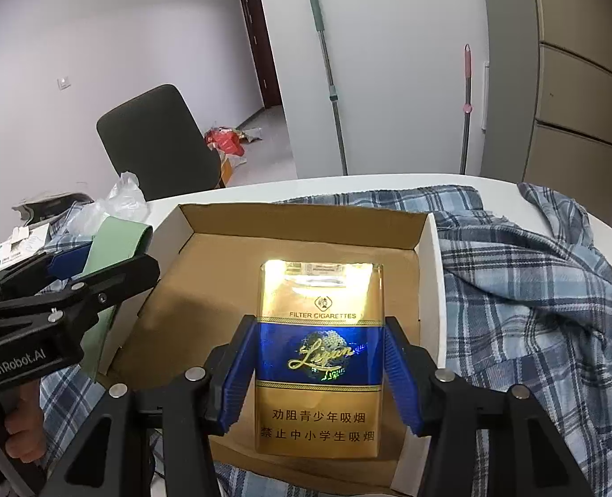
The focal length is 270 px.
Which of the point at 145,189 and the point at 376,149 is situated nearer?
the point at 145,189

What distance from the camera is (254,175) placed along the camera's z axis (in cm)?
210.7

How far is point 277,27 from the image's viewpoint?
895 mm

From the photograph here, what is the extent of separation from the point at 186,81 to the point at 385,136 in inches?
81.27

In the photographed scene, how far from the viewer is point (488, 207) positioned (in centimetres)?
25.0

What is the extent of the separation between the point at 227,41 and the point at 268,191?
3425 mm

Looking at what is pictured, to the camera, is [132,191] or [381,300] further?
[132,191]

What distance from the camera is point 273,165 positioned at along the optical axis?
2.179 meters

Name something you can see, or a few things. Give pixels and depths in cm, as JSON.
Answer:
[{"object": "gold cigarette pack", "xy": [320, 355], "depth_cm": 10.2}, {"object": "plaid shirt", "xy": [540, 310], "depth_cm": 13.4}]

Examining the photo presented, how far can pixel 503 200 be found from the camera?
0.257m

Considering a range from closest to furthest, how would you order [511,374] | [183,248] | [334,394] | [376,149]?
[334,394], [511,374], [183,248], [376,149]

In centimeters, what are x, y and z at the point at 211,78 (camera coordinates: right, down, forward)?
(-103.6, -184.8, 242.6)

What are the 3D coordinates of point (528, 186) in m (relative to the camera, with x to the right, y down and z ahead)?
(0.274, -0.079, 0.249)

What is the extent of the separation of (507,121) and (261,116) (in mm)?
3341

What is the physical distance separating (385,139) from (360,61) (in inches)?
15.17

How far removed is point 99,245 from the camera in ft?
0.476

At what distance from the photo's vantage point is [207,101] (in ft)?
7.988

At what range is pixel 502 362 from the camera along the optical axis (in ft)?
0.410
